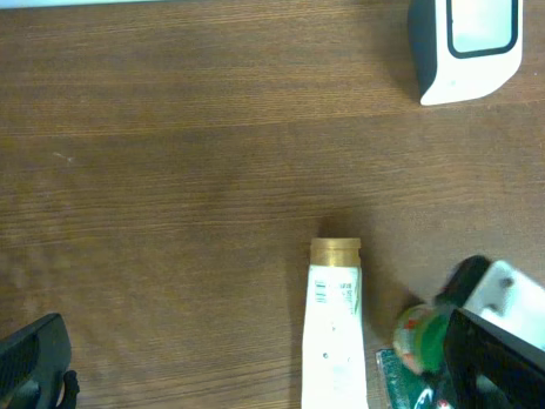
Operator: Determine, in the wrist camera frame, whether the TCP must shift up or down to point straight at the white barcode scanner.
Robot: up
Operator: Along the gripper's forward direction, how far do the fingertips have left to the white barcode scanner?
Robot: 32.6 centimetres
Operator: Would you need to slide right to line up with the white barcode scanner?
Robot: yes
